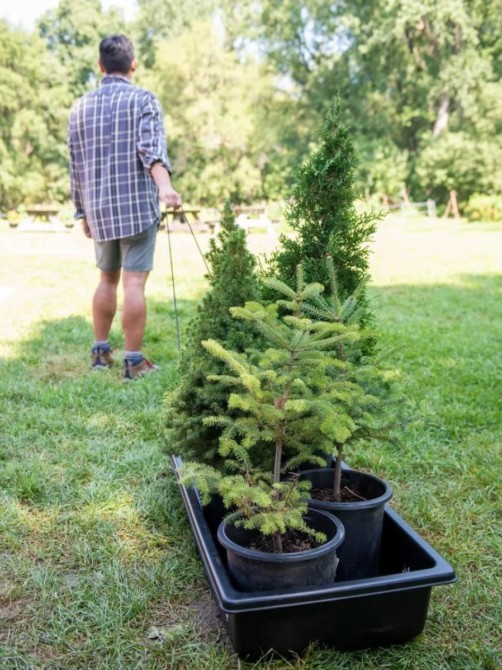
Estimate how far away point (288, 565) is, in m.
1.548
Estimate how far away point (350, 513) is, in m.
1.790
